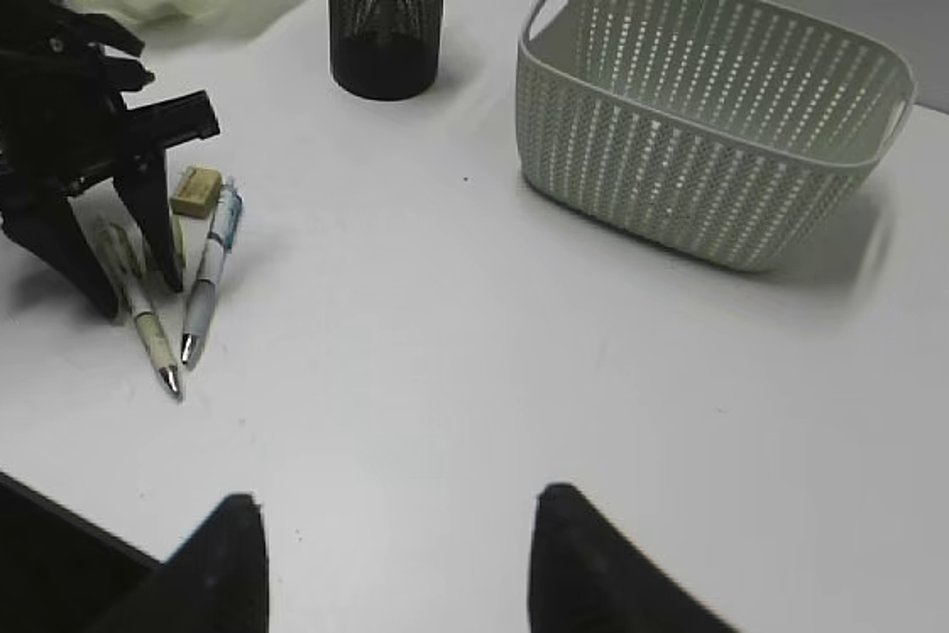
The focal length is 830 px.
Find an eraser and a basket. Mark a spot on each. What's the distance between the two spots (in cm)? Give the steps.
Eraser: at (195, 198), depth ≈ 48.8 cm
Basket: at (647, 156), depth ≈ 45.0 cm
Offset across the image ≈ 25.4 cm
Depth offset = 48.8 - 45.0 = 3.8 cm
Total distance = sqrt(offset across the image^2 + depth offset^2) = sqrt(25.4^2 + 3.8^2) = 25.7 cm
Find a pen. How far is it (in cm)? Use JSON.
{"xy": [229, 210], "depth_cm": 48.7}
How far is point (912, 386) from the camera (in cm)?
44.0
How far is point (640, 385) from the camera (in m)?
0.432
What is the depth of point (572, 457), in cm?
40.1
